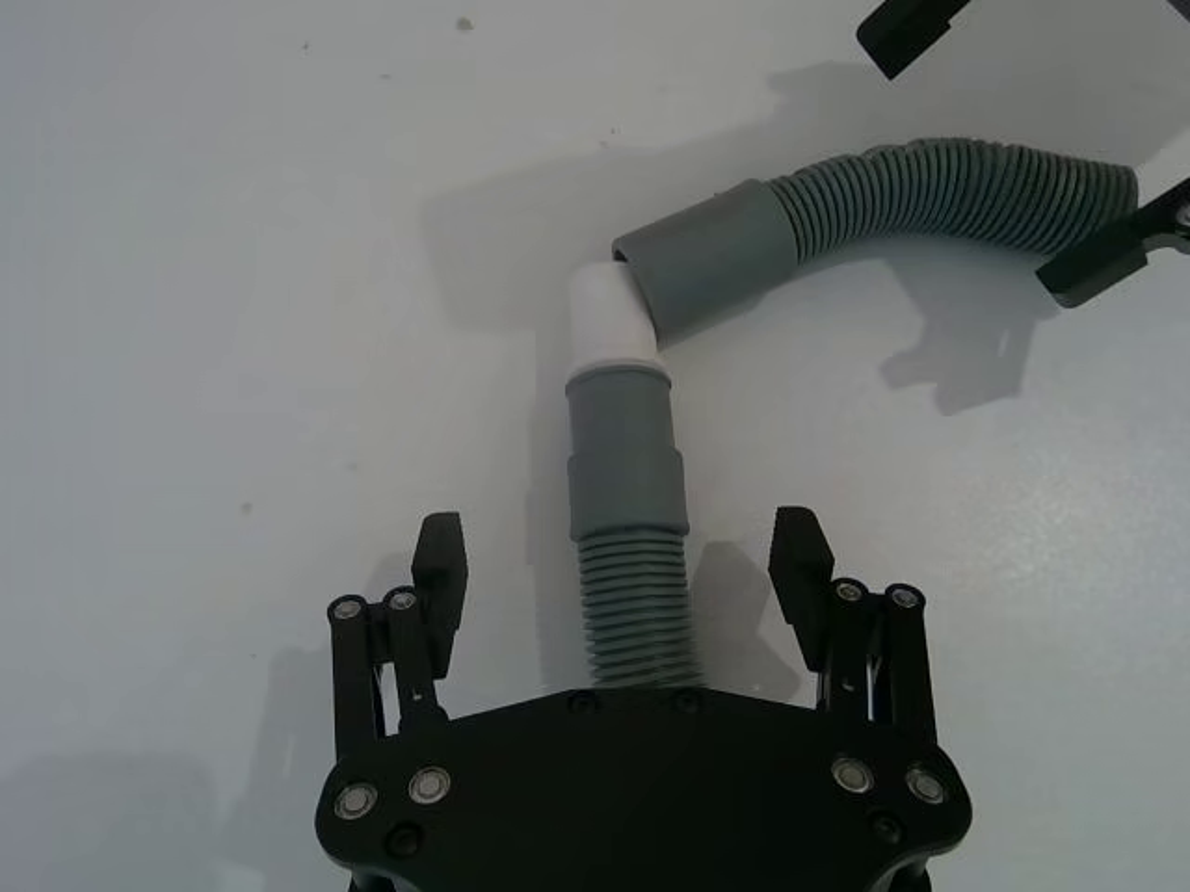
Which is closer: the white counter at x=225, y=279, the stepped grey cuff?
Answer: the stepped grey cuff
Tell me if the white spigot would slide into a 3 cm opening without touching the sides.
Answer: yep
